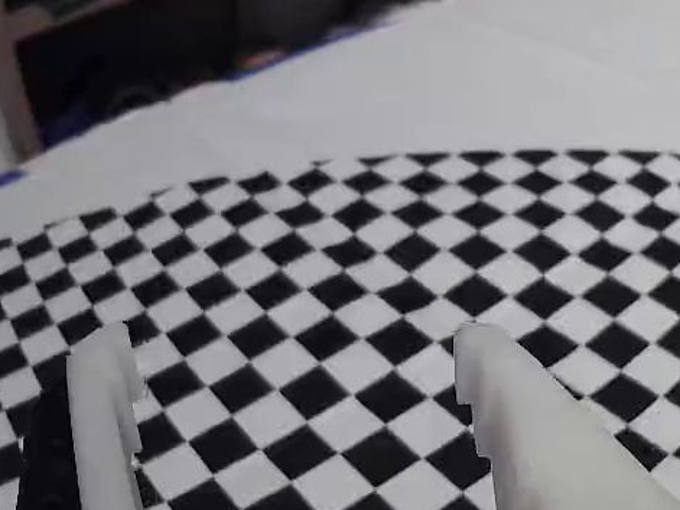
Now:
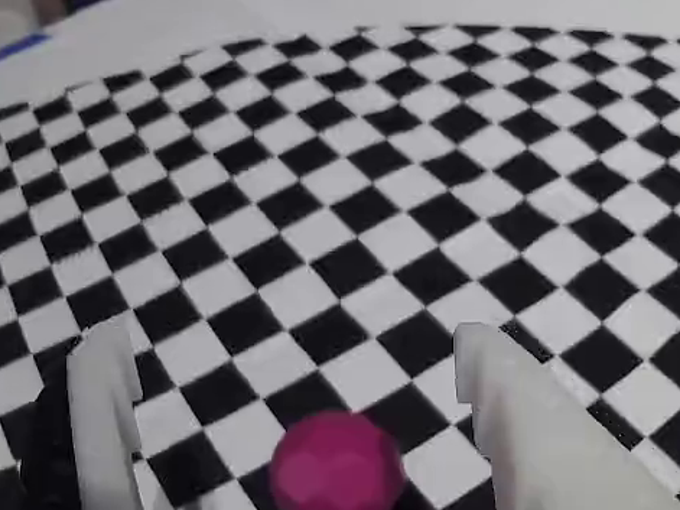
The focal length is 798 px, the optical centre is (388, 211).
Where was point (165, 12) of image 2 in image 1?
[134, 150]
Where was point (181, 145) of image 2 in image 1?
[155, 282]
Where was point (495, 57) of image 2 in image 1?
[445, 184]
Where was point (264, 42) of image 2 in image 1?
[228, 179]
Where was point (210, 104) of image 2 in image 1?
[180, 242]
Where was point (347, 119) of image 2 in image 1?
[307, 252]
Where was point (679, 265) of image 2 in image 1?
[620, 368]
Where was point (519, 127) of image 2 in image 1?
[467, 252]
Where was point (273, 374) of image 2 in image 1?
[251, 488]
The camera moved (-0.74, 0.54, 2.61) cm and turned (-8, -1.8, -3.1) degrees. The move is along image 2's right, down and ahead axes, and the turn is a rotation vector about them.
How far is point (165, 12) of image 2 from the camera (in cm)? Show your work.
Match in image 1: (134, 150)
Lens distortion: too large to triangulate
Depth ~ 43.2 cm
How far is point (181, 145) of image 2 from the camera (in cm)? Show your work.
Match in image 1: (155, 282)
Lens distortion: too large to triangulate
Depth ~ 33.2 cm
